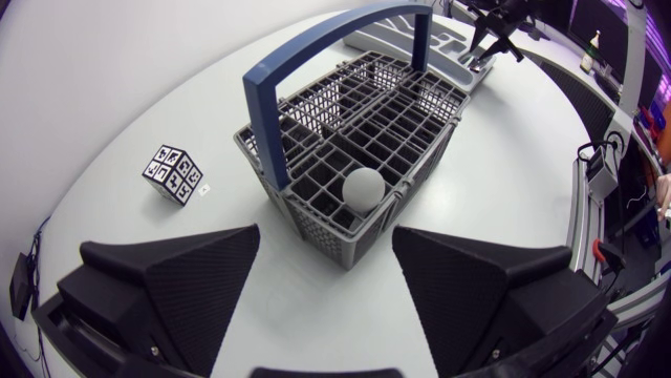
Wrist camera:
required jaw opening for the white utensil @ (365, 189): 2.9cm
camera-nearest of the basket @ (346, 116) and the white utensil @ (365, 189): the white utensil
